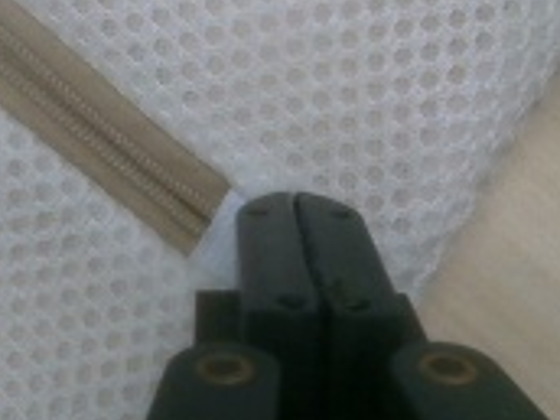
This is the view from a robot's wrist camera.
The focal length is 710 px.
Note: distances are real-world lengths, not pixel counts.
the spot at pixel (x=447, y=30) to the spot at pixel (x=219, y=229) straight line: 5.3 cm
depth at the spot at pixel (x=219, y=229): 9.4 cm
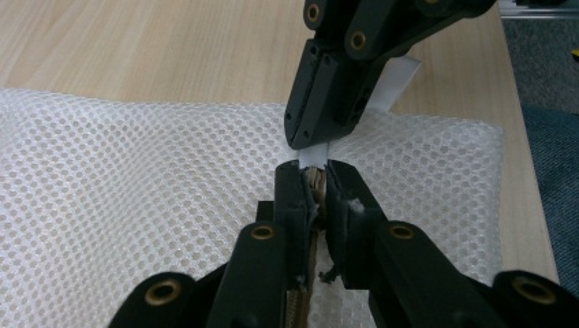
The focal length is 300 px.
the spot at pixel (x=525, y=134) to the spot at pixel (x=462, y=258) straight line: 6.2 cm
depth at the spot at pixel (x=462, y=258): 10.4 cm
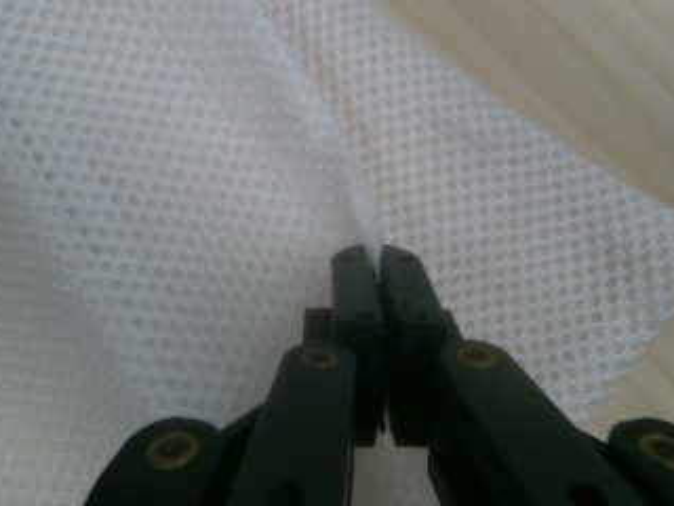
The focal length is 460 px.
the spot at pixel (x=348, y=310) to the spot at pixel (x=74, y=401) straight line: 8.4 cm
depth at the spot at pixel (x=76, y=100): 12.5 cm
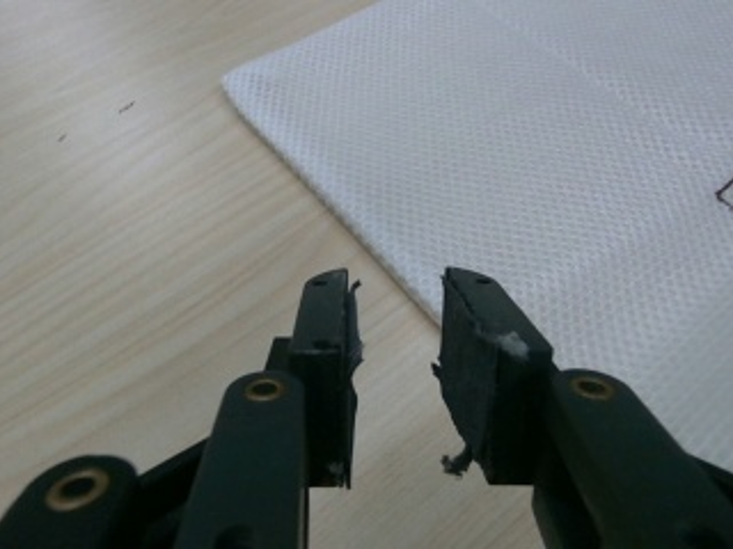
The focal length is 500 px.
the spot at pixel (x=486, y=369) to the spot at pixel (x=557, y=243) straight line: 13.2 cm
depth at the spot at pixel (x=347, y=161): 21.7 cm
